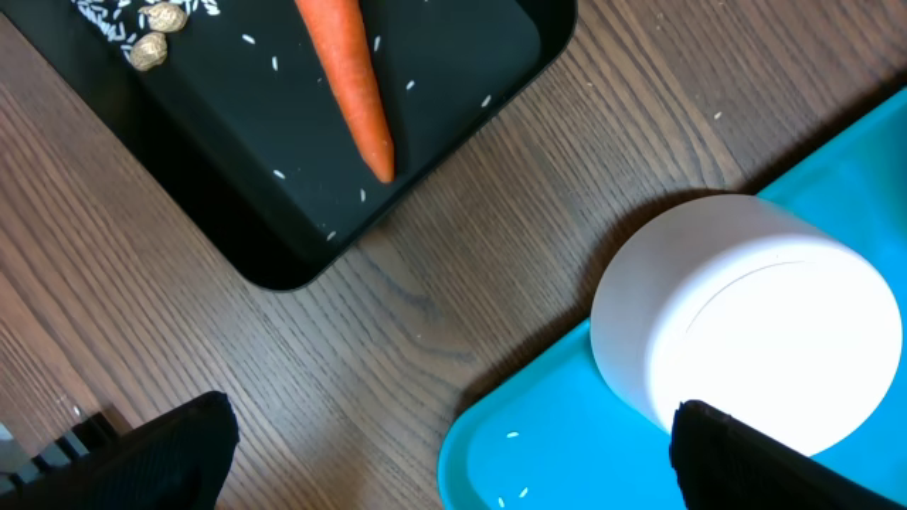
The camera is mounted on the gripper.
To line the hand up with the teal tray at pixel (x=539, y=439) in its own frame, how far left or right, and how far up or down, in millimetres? 45 millimetres right, 124 millimetres down
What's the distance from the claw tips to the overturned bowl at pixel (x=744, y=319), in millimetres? 130 millimetres
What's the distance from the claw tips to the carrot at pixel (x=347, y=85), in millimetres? 166 millimetres
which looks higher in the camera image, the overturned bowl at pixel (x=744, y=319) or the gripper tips the overturned bowl at pixel (x=744, y=319)
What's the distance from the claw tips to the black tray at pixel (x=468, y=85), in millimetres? 173 millimetres
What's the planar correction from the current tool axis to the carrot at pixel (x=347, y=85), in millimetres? 48 millimetres left, 50 millimetres up
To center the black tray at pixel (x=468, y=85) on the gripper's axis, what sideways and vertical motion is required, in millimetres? 7 millimetres right, 48 millimetres up
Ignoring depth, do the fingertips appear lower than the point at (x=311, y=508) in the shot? no
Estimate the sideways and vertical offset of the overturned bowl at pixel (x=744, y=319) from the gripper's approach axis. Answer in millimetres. 107 millimetres right, 22 millimetres down
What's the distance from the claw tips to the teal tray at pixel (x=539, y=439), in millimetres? 169 millimetres
